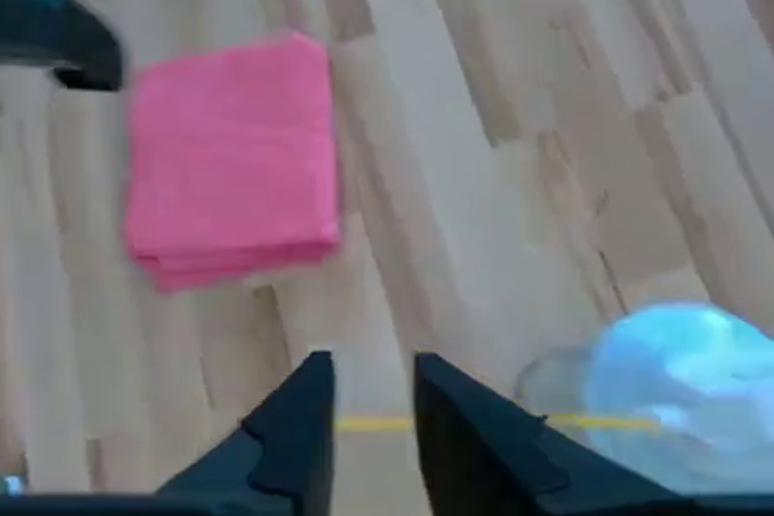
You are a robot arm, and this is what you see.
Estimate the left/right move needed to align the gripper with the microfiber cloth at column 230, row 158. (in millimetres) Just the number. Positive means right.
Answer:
-76
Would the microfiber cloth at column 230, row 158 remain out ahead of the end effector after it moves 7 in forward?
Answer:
yep
